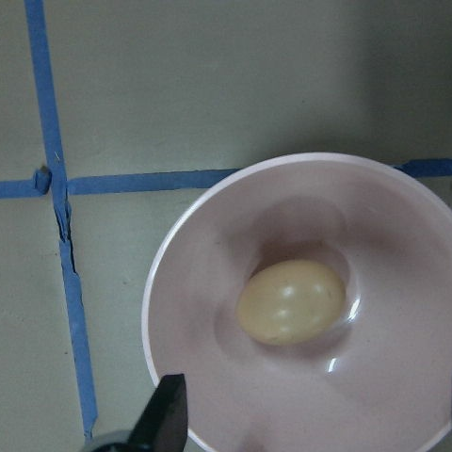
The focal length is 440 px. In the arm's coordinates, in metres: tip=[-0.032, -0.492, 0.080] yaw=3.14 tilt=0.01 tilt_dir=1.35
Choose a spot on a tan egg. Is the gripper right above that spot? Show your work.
Tan egg: at (291, 301)
Going straight down, the gripper lands at: (307, 326)
Offset right in the image ~ -0.008 m
Offset up in the image ~ 0.014 m
Image right, in the arm's axes = (cos(yaw), sin(yaw)) = (cos(3.14), sin(3.14)) = (-1.000, 0.002)
Image up, in the arm's axes = (-sin(yaw), cos(yaw)) = (-0.002, -1.000)
Move = offset right * image right + offset up * image up = -0.008 * (-1.000, 0.002) + 0.014 * (-0.002, -1.000) = (0.008, -0.014) m
New position = tip + move = (-0.032, -0.492) + (0.008, -0.014) = (-0.024, -0.506) m
Length of the move = sqrt(0.008**2 + (-0.014)**2) = 0.016 m
Lined up (within 0.02 m)? 0.016 < 0.02, so yes
